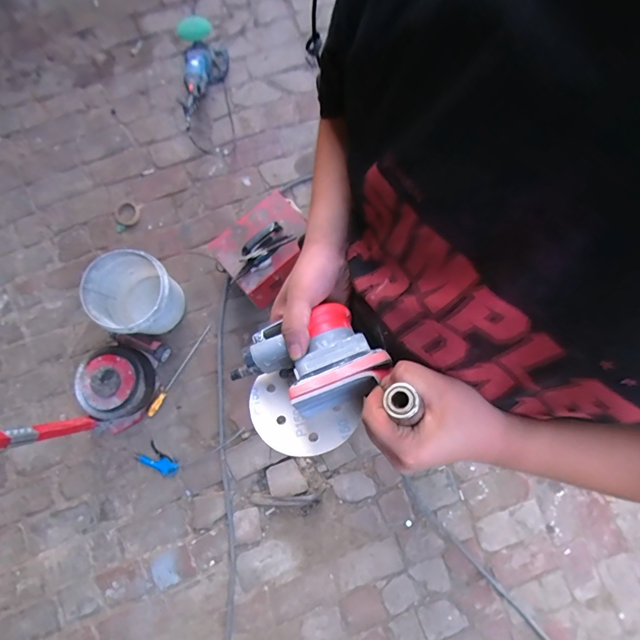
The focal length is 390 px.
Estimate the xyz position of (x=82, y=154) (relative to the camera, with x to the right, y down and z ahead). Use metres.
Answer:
(-0.934, -0.653, 1.552)

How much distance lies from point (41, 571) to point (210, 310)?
3.404 feet

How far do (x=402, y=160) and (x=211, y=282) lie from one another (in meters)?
1.298

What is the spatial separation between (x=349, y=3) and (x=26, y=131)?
6.030ft

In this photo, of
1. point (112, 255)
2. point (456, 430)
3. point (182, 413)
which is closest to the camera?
point (456, 430)

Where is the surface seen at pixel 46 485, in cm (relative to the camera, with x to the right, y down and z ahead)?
(-95.6, 57.8, 137.9)

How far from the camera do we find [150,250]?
1.525m

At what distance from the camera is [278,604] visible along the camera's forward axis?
132.5 centimetres

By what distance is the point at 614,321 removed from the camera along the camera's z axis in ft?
0.694

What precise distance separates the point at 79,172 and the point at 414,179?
1.692 m

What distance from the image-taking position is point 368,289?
1.178 feet

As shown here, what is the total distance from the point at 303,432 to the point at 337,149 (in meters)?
0.299

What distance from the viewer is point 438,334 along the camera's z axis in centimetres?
31.1

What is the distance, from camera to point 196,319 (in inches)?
58.25

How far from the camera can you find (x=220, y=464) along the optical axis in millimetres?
1391

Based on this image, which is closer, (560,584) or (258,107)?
(560,584)

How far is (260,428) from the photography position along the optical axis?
16.13 inches

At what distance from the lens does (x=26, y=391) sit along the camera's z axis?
4.673ft

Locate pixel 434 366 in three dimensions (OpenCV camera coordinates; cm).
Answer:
(9.8, 4.0, 33.6)

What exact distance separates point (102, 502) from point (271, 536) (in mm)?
596

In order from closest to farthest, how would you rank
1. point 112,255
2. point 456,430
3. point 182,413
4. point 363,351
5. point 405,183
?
1. point 405,183
2. point 456,430
3. point 363,351
4. point 112,255
5. point 182,413

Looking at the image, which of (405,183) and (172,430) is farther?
(172,430)

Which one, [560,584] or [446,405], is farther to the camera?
[560,584]
